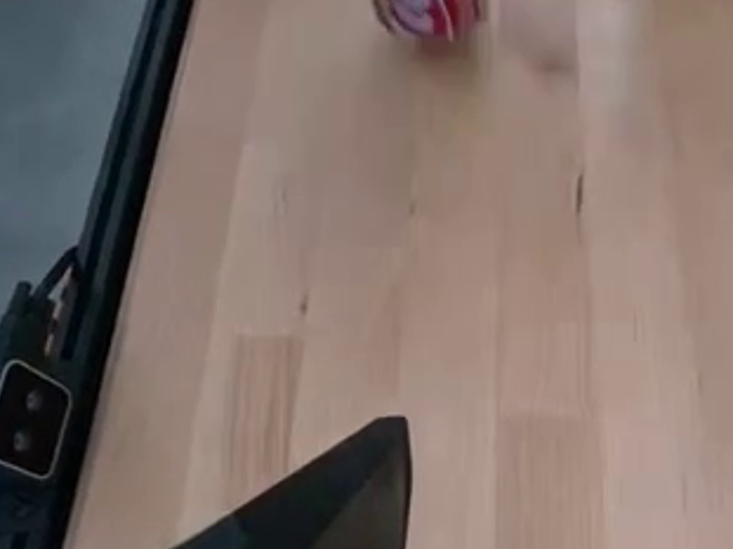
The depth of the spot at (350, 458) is 9 cm.
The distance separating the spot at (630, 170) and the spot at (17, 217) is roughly 143 cm.
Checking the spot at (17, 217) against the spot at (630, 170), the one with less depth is the spot at (630, 170).
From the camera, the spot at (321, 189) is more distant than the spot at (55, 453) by 7 cm.
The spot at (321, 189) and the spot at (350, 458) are 35 cm apart.
